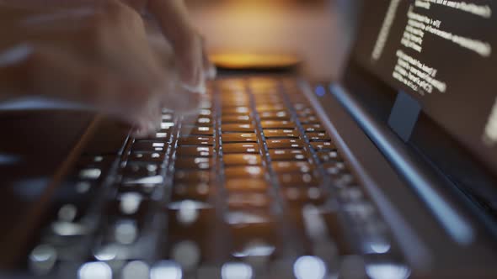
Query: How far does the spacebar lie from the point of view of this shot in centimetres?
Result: 32.5 centimeters
